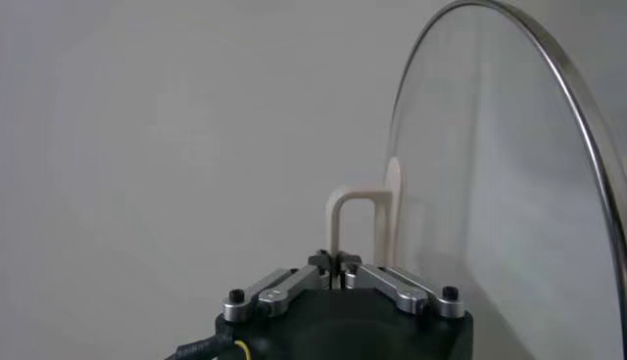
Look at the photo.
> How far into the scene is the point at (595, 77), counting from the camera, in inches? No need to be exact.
10 inches or so.
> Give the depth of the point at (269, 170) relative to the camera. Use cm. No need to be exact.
The depth is 57 centimeters.
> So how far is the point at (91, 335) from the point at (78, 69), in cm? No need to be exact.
roughly 52 centimeters
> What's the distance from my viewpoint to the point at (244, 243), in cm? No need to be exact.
It's roughly 61 centimeters from the lens.
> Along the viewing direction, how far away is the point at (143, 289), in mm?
632 millimeters, roughly.
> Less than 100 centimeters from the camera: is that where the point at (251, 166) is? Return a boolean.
True
